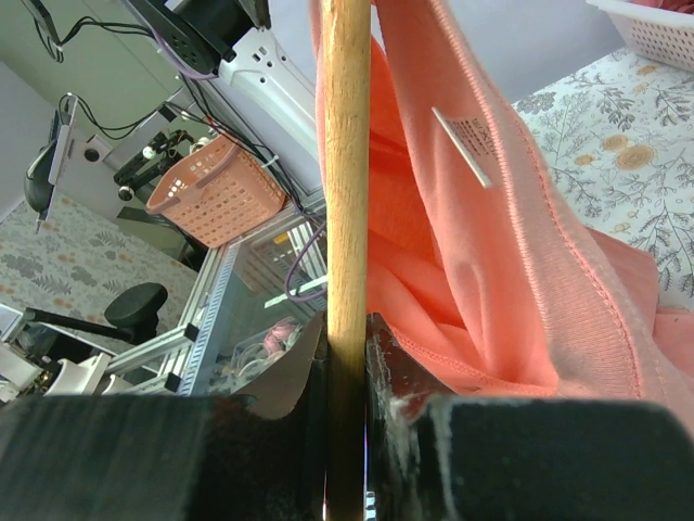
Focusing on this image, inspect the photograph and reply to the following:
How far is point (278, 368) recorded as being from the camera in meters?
0.094

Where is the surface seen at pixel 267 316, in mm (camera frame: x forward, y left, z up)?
(752, 148, -90)

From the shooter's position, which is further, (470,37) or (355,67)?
(470,37)

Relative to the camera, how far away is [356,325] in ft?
0.374

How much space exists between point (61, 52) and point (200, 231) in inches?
16.47

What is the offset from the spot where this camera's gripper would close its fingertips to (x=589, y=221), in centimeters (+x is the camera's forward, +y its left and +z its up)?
(31.9, -26.6, 6.7)

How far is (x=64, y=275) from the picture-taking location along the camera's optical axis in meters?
1.965

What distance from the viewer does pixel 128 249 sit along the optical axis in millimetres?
2305

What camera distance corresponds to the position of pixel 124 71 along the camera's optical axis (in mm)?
2217

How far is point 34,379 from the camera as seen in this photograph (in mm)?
824

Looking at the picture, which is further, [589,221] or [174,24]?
[589,221]

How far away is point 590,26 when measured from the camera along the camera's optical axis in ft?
2.158

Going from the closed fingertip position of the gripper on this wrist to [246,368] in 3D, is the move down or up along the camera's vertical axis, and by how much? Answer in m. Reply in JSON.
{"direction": "down", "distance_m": 0.142}

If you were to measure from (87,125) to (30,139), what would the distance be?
1.932 metres

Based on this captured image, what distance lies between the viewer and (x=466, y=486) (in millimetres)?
32

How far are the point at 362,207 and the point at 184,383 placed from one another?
0.709 meters

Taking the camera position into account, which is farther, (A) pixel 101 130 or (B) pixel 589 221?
(A) pixel 101 130

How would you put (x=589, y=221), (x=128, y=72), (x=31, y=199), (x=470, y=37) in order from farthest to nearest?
(x=128, y=72)
(x=470, y=37)
(x=31, y=199)
(x=589, y=221)

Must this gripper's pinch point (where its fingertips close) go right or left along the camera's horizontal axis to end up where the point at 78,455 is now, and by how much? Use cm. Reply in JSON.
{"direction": "left", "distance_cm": 2.0}

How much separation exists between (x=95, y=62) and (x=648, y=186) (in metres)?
2.588

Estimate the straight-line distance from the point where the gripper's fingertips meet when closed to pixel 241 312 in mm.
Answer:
725

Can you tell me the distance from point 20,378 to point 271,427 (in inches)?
40.03

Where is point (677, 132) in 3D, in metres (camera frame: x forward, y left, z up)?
(0.476, -0.370, 0.150)

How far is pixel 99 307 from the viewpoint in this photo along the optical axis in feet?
6.588

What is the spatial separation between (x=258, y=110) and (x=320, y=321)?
72.9 centimetres

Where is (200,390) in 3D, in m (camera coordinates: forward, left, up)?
(0.711, 0.254, -0.210)

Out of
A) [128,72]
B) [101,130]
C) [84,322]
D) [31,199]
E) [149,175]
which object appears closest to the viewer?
[31,199]
